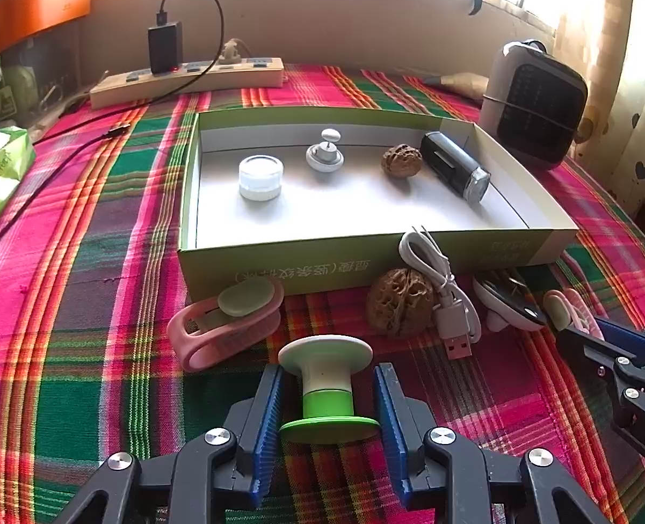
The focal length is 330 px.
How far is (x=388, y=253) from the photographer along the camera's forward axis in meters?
0.14

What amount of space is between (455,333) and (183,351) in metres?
0.11

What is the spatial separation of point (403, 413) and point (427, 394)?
4.8 centimetres

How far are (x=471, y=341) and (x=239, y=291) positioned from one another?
10.2 cm

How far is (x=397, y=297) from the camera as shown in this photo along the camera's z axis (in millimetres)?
126

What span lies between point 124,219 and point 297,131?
0.14 m

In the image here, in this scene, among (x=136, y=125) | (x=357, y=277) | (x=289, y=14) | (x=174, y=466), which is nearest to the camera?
(x=174, y=466)

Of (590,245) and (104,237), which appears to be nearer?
(104,237)

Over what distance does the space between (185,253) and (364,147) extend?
0.19m

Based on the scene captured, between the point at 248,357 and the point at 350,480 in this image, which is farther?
the point at 248,357

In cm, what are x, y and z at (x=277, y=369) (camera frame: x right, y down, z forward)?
(-1.6, 3.8, 11.2)

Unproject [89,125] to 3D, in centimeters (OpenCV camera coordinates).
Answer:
(-25.9, -15.9, 28.1)

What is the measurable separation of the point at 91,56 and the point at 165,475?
62.7cm

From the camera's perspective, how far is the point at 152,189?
0.20 metres

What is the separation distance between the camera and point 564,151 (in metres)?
0.28

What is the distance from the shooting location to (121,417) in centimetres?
10.3

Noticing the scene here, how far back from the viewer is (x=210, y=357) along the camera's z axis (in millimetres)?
118

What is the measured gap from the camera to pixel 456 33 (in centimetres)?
46.3

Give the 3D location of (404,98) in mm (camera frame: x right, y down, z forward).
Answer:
(109, -224, 401)

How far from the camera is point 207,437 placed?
2.91 inches

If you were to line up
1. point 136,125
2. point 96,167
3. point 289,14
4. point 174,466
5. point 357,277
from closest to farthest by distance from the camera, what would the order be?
point 174,466, point 357,277, point 96,167, point 136,125, point 289,14

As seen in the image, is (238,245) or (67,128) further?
(67,128)

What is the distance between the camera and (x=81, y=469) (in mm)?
84
